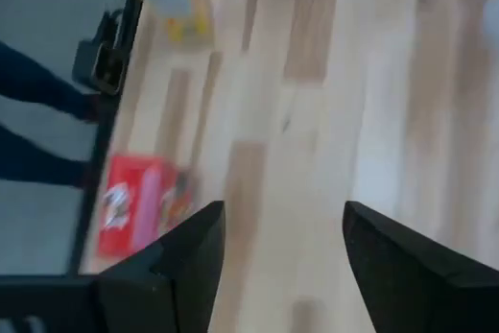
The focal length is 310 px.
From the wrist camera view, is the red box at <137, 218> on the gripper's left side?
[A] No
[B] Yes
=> B
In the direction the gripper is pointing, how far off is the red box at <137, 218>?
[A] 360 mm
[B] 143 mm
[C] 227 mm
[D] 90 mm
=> D
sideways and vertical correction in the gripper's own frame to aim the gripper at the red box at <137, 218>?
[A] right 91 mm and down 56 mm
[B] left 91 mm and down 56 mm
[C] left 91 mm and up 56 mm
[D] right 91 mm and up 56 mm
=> B
